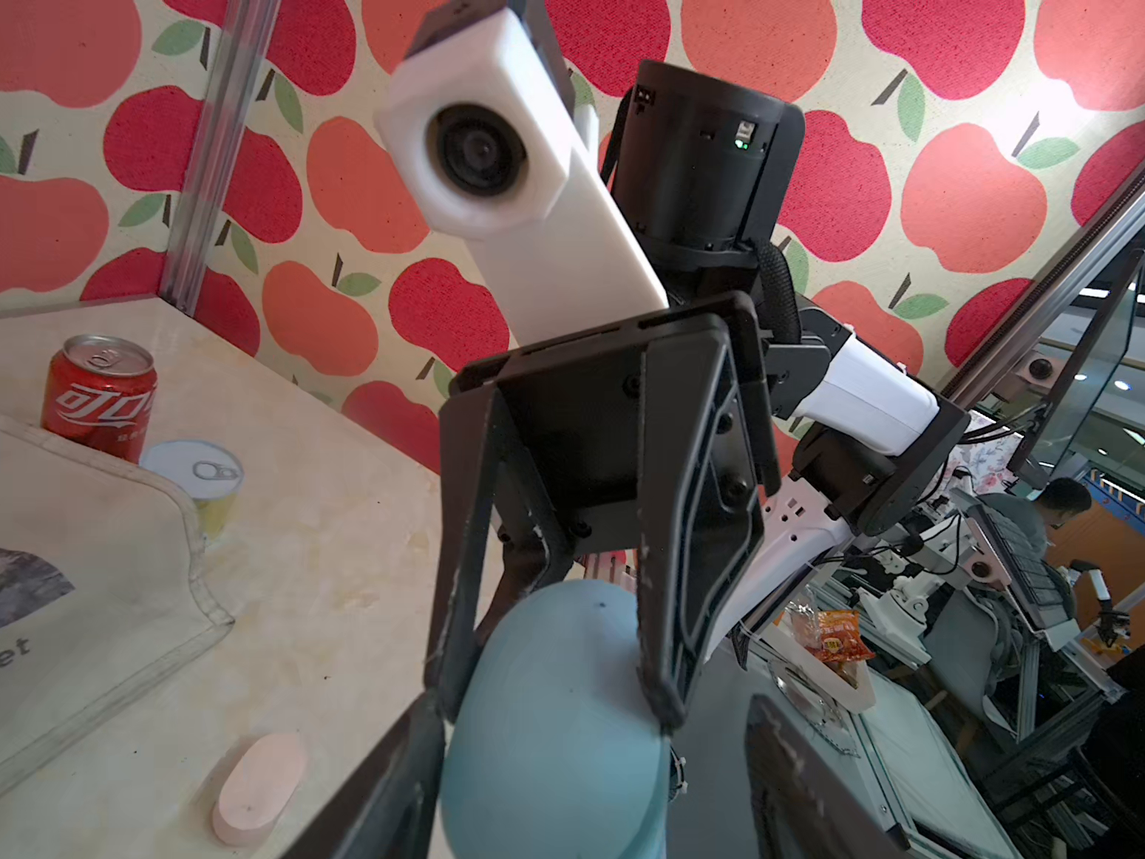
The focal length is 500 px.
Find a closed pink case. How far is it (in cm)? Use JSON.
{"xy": [260, 788], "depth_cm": 32.6}
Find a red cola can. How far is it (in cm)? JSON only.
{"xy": [98, 395], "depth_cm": 39.6}
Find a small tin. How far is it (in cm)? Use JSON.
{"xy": [199, 479], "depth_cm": 43.4}
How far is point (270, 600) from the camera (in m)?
0.453
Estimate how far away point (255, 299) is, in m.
0.761
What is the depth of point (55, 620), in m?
0.298
